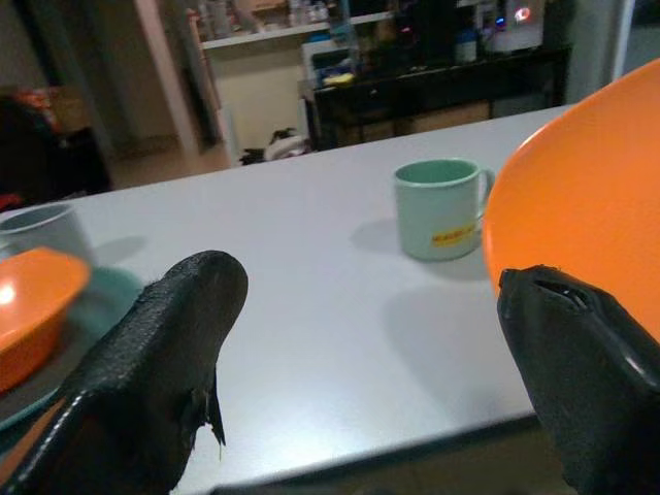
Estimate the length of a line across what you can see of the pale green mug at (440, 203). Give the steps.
Actual size: about 10.3 cm
Edge pixels: (438, 159), (444, 260)
Size in pixels = sqrt((444 - 438)^2 + (260 - 159)^2) = 101 px
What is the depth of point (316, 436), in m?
0.262
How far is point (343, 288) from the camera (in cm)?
40.2
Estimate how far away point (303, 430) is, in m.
0.267
